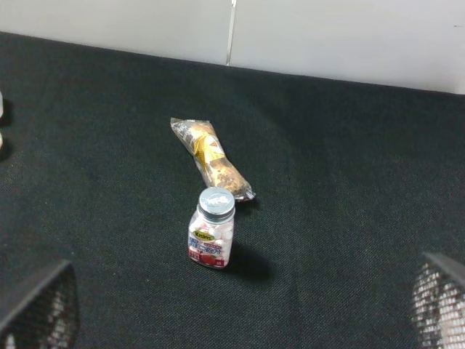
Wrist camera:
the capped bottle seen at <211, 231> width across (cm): 4.1
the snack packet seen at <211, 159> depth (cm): 47.3
